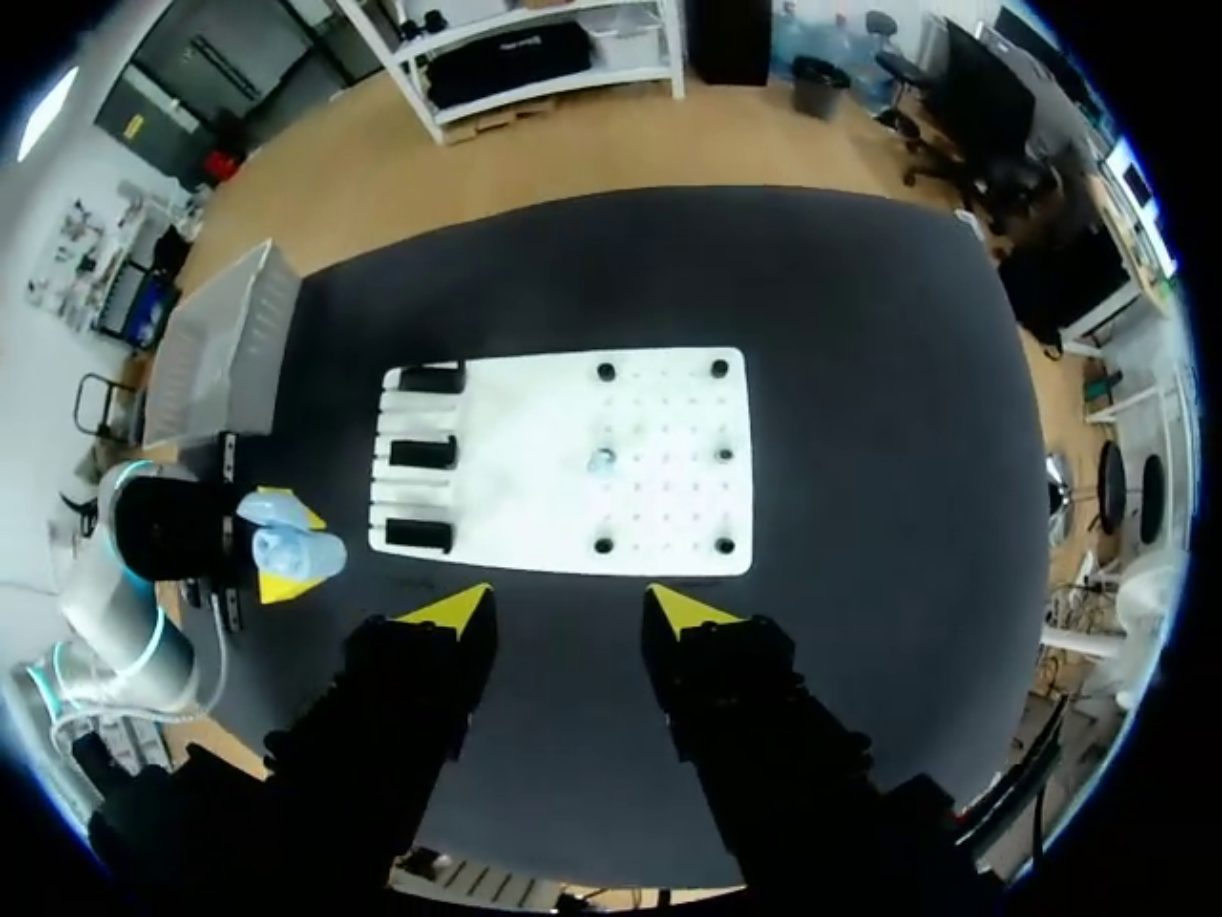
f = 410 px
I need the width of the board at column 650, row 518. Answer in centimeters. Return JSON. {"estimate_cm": 15.8}
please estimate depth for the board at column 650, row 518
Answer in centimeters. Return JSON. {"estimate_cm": 26.5}
